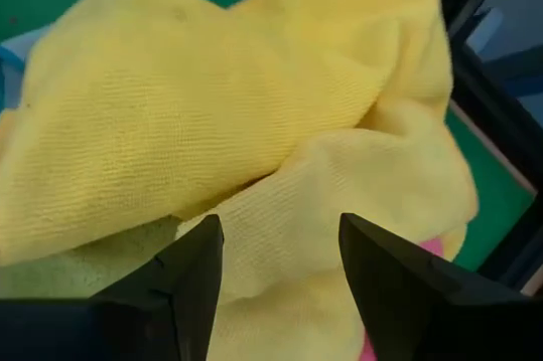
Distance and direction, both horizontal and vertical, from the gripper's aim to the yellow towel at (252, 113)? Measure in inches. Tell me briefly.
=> 0.3 inches to the left and 1.3 inches up should do it.
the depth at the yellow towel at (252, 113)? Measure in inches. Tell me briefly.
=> Around 5.6 inches.
